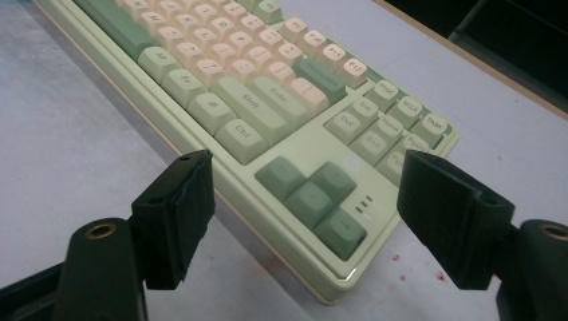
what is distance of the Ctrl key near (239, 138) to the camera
5.7 in
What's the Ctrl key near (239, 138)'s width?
0.9 in
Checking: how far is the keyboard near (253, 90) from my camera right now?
6.8 in
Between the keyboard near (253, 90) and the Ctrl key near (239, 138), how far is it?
1.7 in
